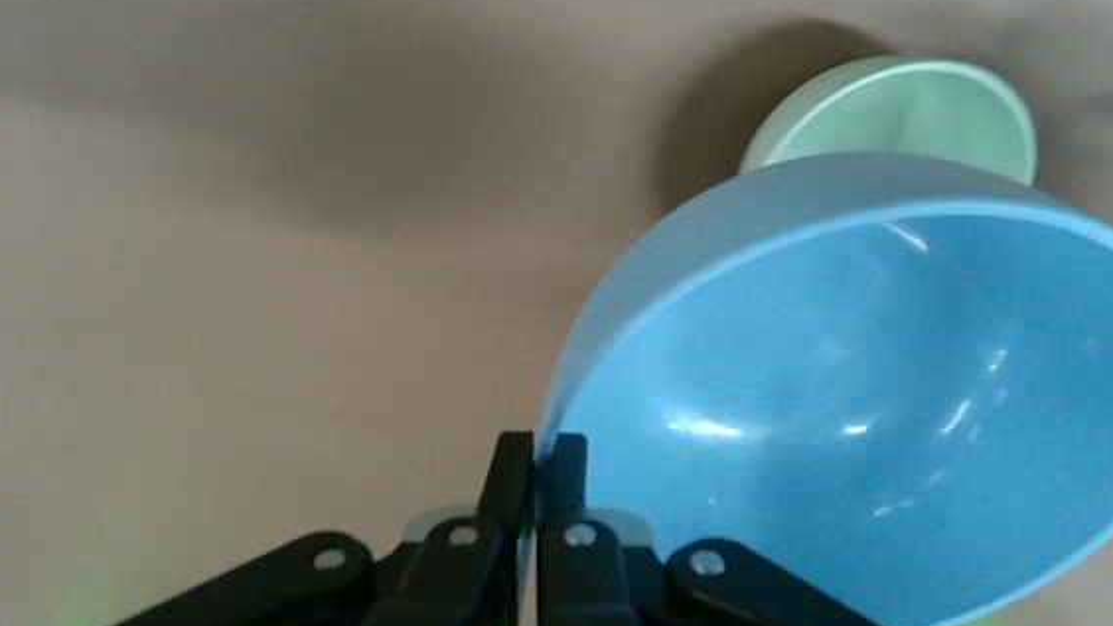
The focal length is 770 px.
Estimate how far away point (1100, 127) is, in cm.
38.8
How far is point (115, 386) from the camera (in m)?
0.371
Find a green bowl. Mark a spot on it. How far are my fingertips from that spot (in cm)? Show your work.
Where the fingertips would meet: pixel (540, 505), depth ≈ 16.4 cm
Green bowl: pixel (898, 117), depth ≈ 34.6 cm
Forward = object depth - fingertip depth = 34.6 - 16.4 = 18.2 cm
Right of the fingertips ≈ 15.1 cm
Down from the fingertips ≈ -10.7 cm
Straight-line distance = √(forward² + right² + down²) = √(18.2² + 15.1² + (-10.7)²) = 26.0 cm
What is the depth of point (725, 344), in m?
0.201
